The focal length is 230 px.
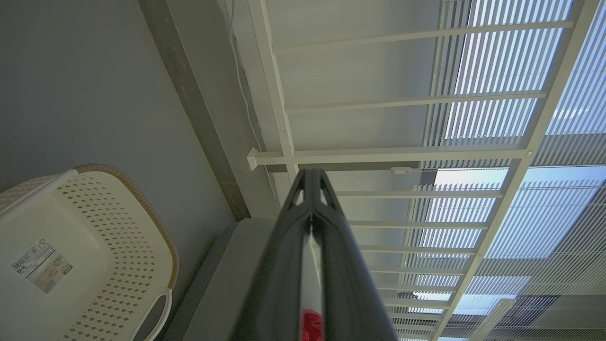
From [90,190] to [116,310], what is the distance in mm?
220

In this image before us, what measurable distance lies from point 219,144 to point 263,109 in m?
0.367

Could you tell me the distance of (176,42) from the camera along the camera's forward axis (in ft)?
1.823

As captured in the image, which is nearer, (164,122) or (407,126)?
(164,122)

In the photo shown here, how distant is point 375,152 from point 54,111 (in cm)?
82.5

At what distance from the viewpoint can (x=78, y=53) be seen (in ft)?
1.293

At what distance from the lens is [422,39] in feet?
2.569

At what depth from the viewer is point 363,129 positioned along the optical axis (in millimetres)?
1021

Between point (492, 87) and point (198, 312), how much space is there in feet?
3.638

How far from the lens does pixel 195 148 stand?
27.92 inches

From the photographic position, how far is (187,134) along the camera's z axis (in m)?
0.674

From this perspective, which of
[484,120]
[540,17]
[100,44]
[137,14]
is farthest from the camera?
[484,120]

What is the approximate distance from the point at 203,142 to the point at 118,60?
305mm

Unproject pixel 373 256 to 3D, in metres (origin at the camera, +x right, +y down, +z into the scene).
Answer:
(0.465, 0.621, 1.515)

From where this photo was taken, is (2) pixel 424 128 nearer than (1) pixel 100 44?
No

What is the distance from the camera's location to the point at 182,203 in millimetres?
647

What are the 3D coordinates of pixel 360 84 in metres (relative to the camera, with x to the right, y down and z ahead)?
(0.227, -0.310, 0.907)

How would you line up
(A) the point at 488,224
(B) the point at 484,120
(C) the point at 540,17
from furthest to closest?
(A) the point at 488,224 > (B) the point at 484,120 > (C) the point at 540,17

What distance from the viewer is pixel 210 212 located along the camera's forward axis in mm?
772

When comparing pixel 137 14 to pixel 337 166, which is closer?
pixel 137 14

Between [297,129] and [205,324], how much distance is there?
79.2 centimetres

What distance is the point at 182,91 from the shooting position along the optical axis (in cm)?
62.8

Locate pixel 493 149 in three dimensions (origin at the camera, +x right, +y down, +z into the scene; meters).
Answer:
(0.670, -0.044, 0.791)
